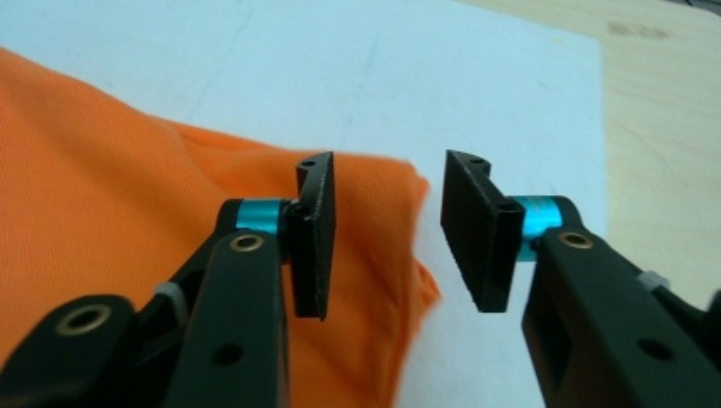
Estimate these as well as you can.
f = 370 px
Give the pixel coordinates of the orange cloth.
(128, 170)
